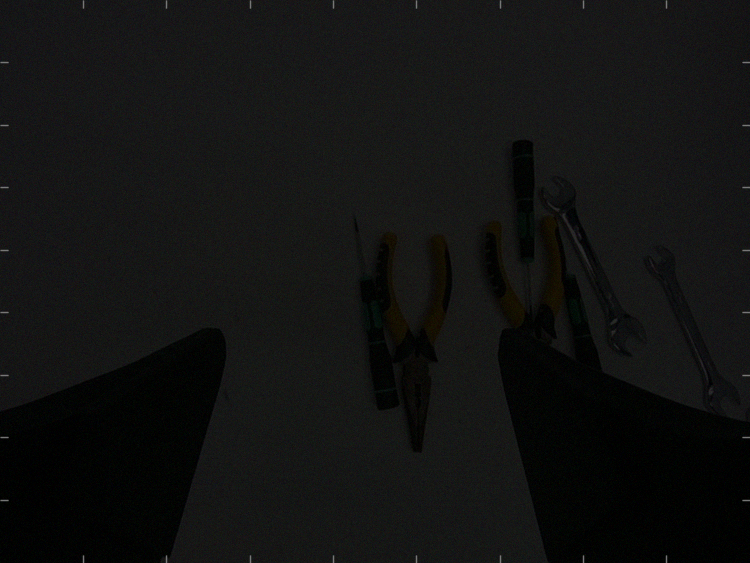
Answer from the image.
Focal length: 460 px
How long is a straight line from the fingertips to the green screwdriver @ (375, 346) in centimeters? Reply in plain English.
About 17.8cm from the green screwdriver @ (375, 346).

